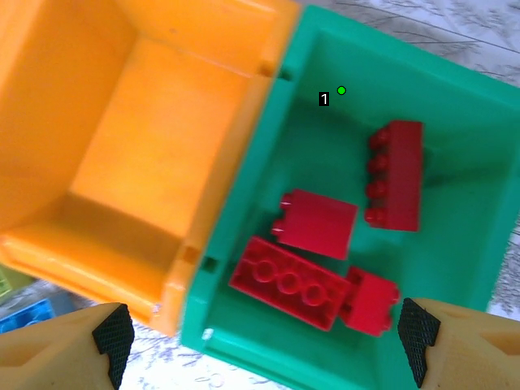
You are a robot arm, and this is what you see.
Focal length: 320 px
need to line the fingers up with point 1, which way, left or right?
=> right
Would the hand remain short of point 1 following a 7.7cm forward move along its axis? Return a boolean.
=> true
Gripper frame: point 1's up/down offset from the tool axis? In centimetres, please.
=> up by 4.9
